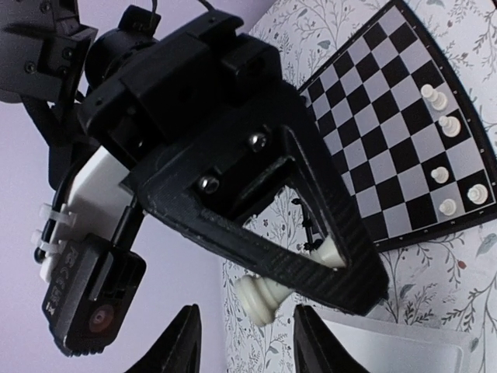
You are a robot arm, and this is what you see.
**The board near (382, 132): lateral and vertical shift needed to align the TCP? A rough figure will do.**
Right 16 cm, up 2 cm

**How far must the jaws travel forward to reach the level of the floral table cover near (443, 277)? A rough figure will do.**
About 9 cm

**Give me the side offset to the floral table cover, measured from the fingertips. A rough figure will do.**
Right 20 cm

**If the gripper moves 10 cm in the direction it points, is it still short of the board, or not? Reply YES or NO.**
YES

